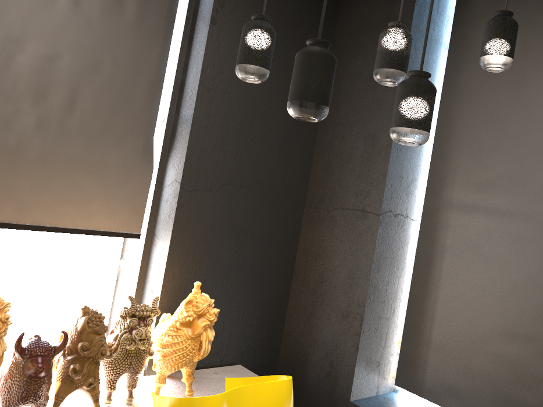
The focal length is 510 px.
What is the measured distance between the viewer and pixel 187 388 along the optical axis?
290cm

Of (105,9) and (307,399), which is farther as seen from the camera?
(307,399)

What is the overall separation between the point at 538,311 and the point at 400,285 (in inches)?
34.3

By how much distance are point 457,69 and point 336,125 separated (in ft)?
2.99

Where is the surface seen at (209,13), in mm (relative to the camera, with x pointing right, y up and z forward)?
(-385, 1178, 3117)

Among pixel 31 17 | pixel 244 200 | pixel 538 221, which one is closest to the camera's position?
pixel 31 17

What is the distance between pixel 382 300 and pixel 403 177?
0.84 m

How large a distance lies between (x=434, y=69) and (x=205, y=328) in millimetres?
2338

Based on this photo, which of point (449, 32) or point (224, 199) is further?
point (449, 32)

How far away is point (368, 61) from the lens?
3573mm

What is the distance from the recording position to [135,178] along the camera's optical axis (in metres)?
3.15

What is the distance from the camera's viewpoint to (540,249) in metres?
3.05

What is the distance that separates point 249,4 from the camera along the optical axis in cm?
328

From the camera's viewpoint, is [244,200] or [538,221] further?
[244,200]

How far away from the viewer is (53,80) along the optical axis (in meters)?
2.75

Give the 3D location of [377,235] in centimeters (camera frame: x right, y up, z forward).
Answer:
(68, -21, 337)

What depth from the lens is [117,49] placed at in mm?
2964

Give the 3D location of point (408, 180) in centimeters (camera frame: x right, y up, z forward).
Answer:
(94, 16, 354)

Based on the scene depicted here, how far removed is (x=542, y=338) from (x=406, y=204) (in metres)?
1.11

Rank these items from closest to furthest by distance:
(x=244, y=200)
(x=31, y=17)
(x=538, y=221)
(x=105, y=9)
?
1. (x=31, y=17)
2. (x=105, y=9)
3. (x=538, y=221)
4. (x=244, y=200)

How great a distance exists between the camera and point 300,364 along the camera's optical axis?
3735 millimetres

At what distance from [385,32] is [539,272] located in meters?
1.92

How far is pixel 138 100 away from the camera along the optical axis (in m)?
3.10
